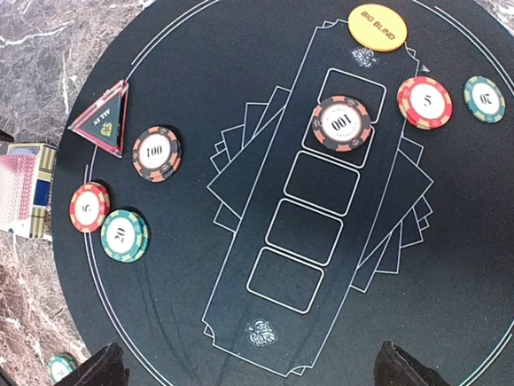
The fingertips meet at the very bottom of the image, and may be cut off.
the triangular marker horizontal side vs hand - left
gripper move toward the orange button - right: 10.2 cm, then up: 13.7 cm, then forward: 18.1 cm
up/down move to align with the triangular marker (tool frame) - up: 5.9 cm
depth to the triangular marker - 23.4 cm
